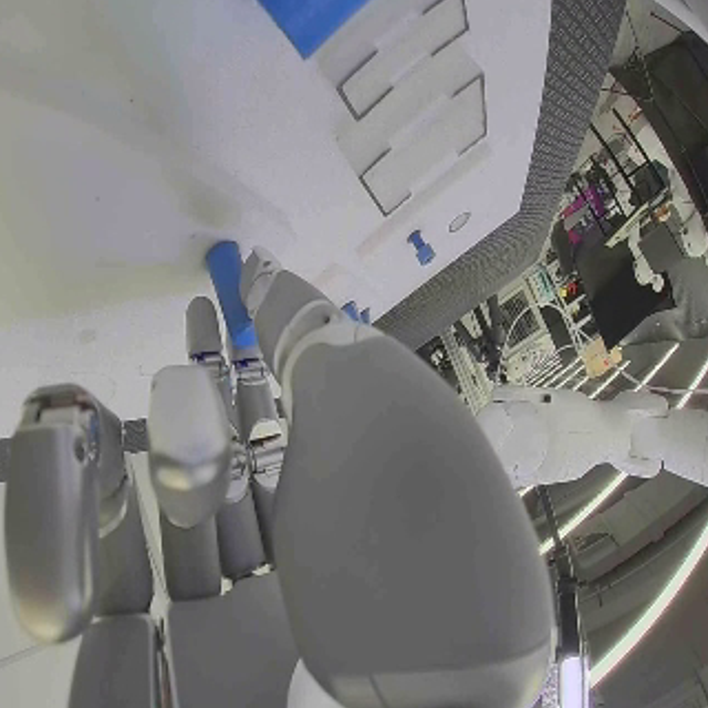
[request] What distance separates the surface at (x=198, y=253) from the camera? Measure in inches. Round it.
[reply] The camera is 5 inches from the surface at (x=198, y=253).
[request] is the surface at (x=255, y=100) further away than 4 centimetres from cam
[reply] yes
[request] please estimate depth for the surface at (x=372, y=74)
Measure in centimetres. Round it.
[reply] Estimated at 9 centimetres.
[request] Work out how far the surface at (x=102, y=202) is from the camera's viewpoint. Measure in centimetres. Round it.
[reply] Approximately 8 centimetres.
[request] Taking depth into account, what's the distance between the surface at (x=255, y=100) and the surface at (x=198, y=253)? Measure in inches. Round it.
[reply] Looks like 3 inches.
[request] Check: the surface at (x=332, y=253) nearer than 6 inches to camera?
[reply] no
